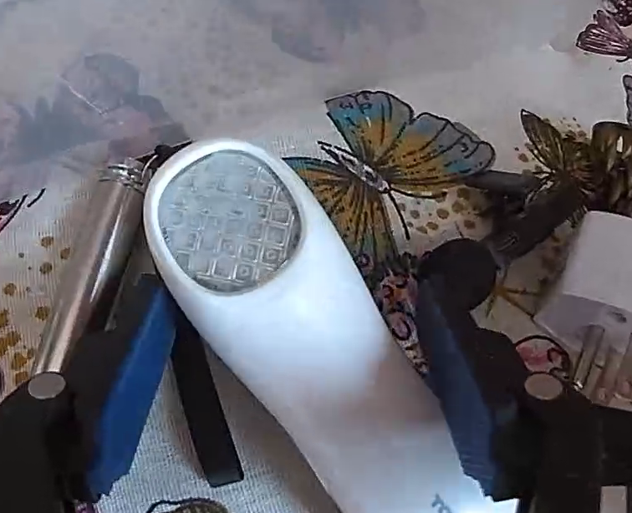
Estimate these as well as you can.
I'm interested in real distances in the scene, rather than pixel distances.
point-to-point distance the point at <476, 12>–the point at <302, 220> = 92mm
the point at <491, 134> vs the point at <168, 506> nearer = the point at <168, 506>
depth reading for the point at <362, 246> = 140mm
the point at <491, 134> / the point at <427, 201> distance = 38mm
nearer the camera, the point at <427, 201> or the point at <430, 281> = the point at <430, 281>
